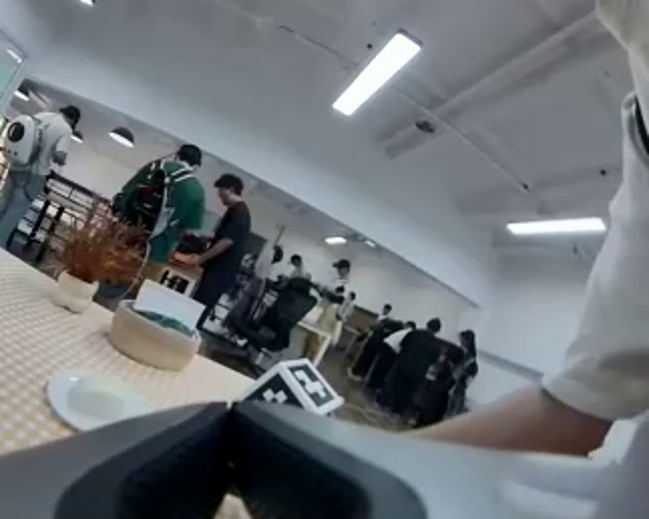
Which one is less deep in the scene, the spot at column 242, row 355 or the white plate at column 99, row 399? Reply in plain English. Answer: The white plate at column 99, row 399 is nearer the lens.
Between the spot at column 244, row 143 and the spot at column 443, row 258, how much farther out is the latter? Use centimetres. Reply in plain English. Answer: It's 126cm farther away.
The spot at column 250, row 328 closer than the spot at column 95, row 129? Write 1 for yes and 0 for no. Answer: 1
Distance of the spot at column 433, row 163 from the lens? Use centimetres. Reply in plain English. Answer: Roughly 449cm from the viewpoint.
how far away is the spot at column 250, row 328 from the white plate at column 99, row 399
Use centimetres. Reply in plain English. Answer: They're about 264cm apart.
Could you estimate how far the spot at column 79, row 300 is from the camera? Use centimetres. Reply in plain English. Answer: Maybe 54cm.
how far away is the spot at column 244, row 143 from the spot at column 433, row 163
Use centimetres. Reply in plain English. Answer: Looks like 273cm.
